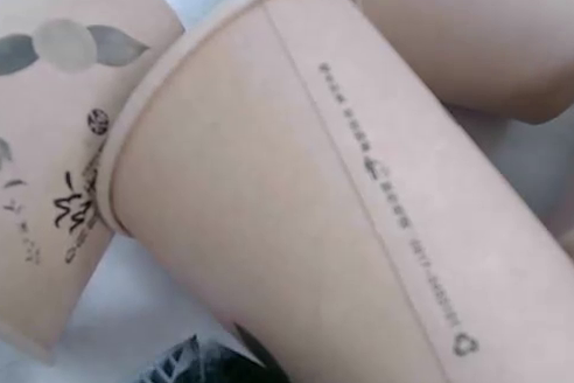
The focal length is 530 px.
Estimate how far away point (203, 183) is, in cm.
10.4
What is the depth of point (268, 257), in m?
0.10
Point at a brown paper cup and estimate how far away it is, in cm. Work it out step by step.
Location: (285, 166)
Edges: (252, 335), (482, 154)
Size in pixels = √((482 − 252)² + (335 − 154)²) = 293 px
Real size ≈ 5.9 cm
Depth = focal length × real size ÷ size in pixels = 530 × 5.9 ÷ 293 = 10.7 cm
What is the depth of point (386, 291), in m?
0.09
